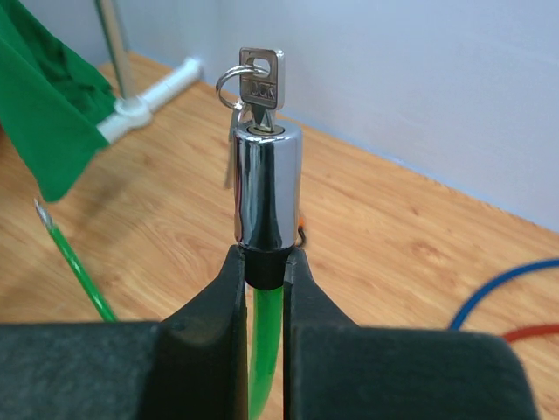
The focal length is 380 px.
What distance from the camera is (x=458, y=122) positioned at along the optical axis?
554 millimetres

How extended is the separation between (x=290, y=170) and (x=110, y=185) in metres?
0.537

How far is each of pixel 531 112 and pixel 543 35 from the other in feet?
0.326

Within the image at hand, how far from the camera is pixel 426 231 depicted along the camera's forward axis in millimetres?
561

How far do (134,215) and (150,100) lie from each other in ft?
0.828

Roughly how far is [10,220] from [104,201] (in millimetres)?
124

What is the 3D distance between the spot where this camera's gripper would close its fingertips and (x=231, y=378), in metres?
0.093

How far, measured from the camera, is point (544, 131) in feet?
1.636

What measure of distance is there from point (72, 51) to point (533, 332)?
96.1 cm

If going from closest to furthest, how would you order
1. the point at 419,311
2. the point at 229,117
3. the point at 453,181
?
the point at 419,311, the point at 453,181, the point at 229,117

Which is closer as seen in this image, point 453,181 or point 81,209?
point 81,209

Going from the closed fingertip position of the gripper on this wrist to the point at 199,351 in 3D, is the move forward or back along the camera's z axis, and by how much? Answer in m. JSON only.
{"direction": "back", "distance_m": 0.106}

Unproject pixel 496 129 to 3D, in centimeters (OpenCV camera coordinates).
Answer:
(31.3, -11.6, 53.1)

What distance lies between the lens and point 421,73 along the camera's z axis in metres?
0.540

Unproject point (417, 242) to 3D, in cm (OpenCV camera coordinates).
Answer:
(20.1, 4.8, 54.6)

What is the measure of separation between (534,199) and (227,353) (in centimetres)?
65.0

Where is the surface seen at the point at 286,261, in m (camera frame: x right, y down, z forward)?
(0.002, 0.018, 0.129)

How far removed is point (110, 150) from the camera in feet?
2.076

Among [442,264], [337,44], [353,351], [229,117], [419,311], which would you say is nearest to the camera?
[353,351]

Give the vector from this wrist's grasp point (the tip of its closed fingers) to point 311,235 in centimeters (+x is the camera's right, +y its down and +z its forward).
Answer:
(4.9, 1.9, 39.4)

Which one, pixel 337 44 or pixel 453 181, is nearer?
pixel 337 44

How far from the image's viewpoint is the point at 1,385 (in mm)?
31

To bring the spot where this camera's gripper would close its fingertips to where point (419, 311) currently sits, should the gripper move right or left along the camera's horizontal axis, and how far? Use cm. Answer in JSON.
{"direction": "right", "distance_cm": 18.2}

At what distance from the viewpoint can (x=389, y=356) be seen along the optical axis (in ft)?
0.104

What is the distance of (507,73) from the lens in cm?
47.9

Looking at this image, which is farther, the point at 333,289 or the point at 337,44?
the point at 337,44

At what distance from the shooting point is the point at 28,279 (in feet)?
1.549
